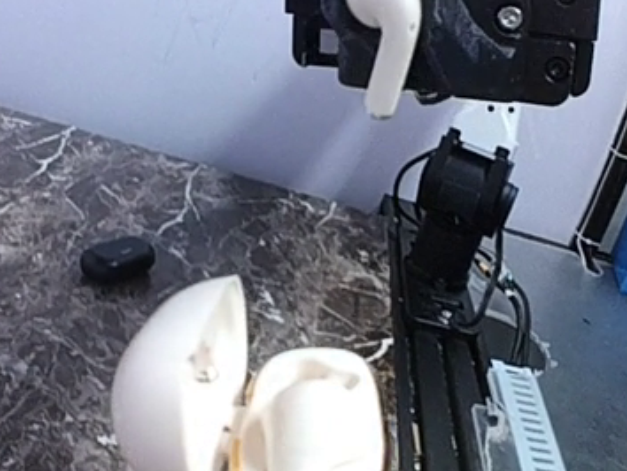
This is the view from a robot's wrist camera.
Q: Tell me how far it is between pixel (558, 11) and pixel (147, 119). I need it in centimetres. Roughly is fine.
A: 70cm
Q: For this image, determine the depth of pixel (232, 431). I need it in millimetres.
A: 84mm
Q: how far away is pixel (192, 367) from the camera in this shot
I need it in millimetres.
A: 78mm
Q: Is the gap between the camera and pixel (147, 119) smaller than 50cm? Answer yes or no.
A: no
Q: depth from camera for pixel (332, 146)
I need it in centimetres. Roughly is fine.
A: 78cm
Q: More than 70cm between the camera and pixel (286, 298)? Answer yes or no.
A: no
